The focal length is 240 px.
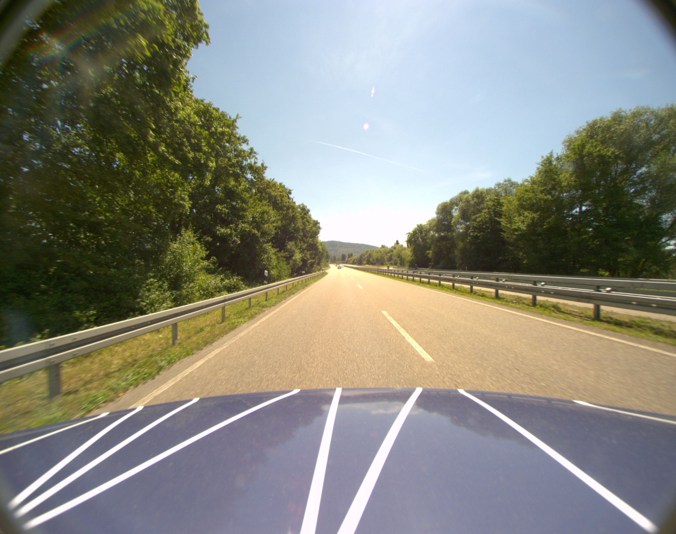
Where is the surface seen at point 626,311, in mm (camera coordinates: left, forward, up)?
(-6411, 5299, -944)

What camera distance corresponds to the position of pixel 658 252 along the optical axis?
2210 centimetres

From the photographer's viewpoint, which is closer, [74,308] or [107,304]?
[74,308]

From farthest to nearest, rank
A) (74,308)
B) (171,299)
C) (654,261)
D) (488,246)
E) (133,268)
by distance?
1. (488,246)
2. (654,261)
3. (171,299)
4. (133,268)
5. (74,308)

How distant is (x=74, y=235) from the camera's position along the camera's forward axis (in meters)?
6.02

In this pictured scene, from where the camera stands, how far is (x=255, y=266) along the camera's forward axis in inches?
646

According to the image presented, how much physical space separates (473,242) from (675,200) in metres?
20.8

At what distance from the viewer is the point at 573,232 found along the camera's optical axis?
79.7 feet

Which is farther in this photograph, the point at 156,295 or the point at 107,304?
the point at 156,295

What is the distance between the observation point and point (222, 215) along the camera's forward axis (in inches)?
529

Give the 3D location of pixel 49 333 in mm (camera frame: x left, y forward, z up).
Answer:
(5864, 4806, -1298)

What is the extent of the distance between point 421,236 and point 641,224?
46.5m

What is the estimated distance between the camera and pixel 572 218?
2304 centimetres

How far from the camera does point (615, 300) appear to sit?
6.09 meters

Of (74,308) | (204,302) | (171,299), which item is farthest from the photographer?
(204,302)

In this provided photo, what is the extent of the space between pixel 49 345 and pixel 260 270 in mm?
13664

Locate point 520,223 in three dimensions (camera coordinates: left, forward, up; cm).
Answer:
(-2109, 2758, 539)

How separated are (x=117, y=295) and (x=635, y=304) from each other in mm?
12224

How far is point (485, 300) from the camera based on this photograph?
10.5 meters

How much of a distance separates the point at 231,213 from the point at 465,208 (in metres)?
41.0

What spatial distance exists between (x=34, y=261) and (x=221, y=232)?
25.0ft

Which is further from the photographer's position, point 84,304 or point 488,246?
point 488,246

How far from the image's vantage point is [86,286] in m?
5.98
